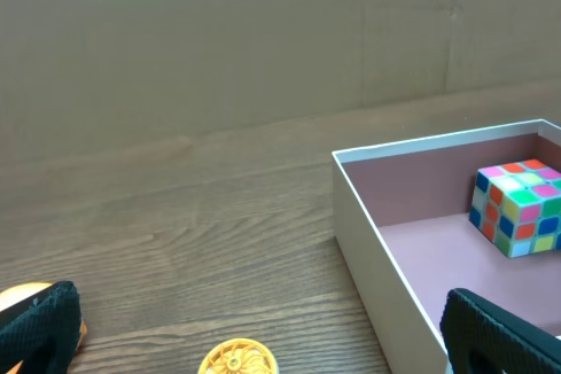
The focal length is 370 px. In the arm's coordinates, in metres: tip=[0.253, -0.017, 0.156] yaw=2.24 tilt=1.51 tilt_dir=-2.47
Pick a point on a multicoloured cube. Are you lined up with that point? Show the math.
Multicoloured cube: at (527, 204)
Going straight down, the gripper lands: below the image
Gap right in the image ~ 0.191 m
Gap up in the image ~ 0.164 m
Image right, in the arm's axes = (cos(yaw), sin(yaw)) = (cos(2.24), sin(2.24)) = (-0.620, 0.784)
Image up, in the arm's axes = (-sin(yaw), cos(yaw)) = (-0.784, -0.620)
Move = gap right * image right + gap up * image up = 0.191 * (-0.620, 0.784) + 0.164 * (-0.784, -0.620) = (-0.247, 0.048) m
Goal = tip + move = (0.253, -0.017) + (-0.247, 0.048) = (0.006, 0.031) m
Distance to move = sqrt((-0.247)**2 + 0.048**2) = 0.252 m
Lined up (within 0.02 m)? 0.252 >= 0.02, so no
